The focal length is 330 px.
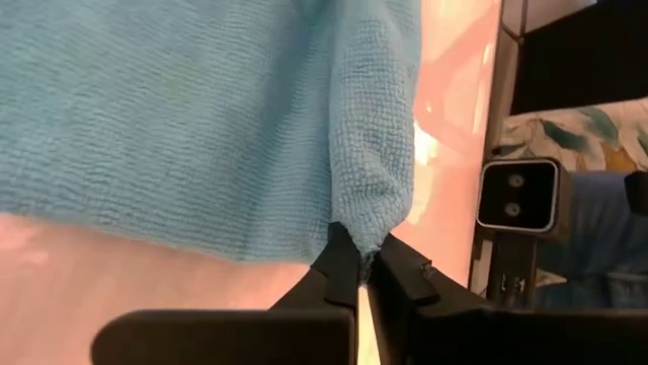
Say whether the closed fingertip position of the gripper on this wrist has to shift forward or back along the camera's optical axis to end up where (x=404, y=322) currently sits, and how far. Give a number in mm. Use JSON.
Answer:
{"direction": "back", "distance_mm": 49}

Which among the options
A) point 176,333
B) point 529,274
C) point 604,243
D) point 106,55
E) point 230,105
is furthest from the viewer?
point 604,243

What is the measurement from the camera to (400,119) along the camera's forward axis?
116mm

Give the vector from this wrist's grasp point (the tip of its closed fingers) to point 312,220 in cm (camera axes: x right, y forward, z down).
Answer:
(-1.5, 0.5, -0.7)

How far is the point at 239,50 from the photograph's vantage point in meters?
0.12

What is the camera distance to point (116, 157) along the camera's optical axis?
0.10 m

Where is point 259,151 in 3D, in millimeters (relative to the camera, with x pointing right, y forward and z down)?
(-25, 124, -13)

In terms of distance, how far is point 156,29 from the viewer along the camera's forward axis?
105mm

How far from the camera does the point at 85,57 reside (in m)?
0.09

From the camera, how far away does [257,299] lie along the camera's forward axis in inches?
4.90

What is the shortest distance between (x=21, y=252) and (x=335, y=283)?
0.279 feet

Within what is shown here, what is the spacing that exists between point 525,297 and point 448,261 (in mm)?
52

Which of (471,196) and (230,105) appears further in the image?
(471,196)

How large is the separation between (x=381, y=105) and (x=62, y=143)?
0.10 m

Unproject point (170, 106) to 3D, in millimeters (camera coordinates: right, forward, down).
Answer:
(-52, 108, -26)

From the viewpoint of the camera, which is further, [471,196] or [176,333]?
[471,196]

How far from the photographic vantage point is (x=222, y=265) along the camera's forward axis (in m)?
0.12

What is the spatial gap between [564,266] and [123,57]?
2.691 feet

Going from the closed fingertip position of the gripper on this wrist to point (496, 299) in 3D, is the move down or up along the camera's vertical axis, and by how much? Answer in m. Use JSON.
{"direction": "down", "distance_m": 0.051}

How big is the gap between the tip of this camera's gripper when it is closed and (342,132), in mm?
38

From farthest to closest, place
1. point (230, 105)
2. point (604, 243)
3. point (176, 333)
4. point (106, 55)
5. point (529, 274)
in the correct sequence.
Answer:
1. point (604, 243)
2. point (529, 274)
3. point (230, 105)
4. point (106, 55)
5. point (176, 333)

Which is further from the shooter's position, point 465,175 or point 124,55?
point 465,175

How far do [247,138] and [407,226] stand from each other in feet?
0.32

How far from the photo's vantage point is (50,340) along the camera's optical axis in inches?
3.52

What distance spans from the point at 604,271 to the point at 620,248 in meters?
0.05

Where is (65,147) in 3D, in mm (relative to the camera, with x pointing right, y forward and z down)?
(-74, 92, -11)

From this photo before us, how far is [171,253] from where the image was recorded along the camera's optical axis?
0.11 metres
